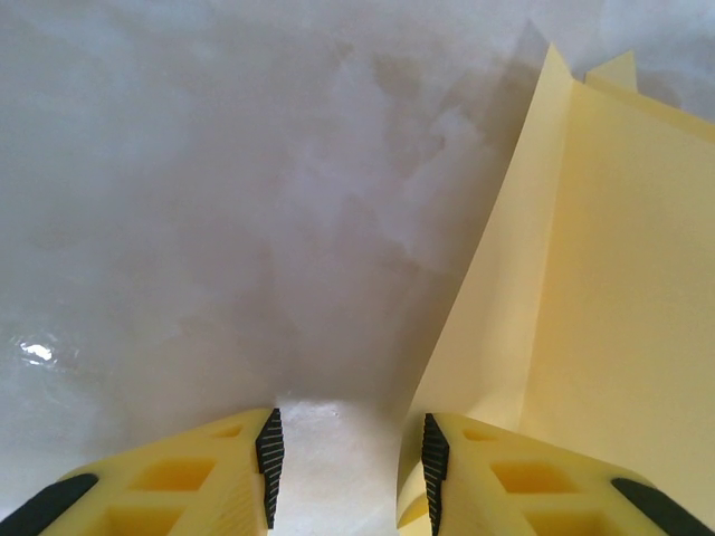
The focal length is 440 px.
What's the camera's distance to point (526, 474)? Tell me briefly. Approximately 2.8 inches.
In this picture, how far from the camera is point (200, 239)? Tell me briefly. Its depth is about 3.1 inches.
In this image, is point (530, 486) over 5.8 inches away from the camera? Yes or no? no
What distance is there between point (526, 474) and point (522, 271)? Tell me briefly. I'd say 1.7 inches.
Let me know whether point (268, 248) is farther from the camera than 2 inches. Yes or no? yes
